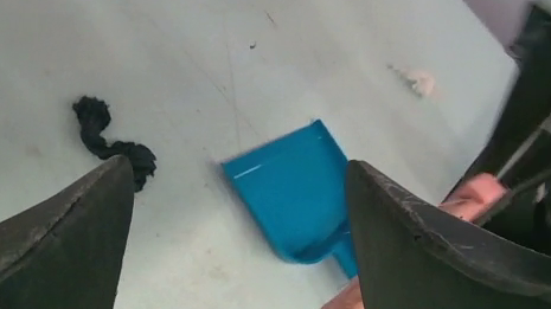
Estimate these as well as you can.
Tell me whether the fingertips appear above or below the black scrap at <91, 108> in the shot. below
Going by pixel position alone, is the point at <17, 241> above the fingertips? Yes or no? no
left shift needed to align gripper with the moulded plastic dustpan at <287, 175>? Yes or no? no
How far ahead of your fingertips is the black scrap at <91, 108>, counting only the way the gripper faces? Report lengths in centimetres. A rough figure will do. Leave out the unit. 18
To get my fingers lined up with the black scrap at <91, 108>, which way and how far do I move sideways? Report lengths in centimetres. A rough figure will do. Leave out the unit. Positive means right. -12
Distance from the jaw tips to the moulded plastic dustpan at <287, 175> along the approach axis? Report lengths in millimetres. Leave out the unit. 172
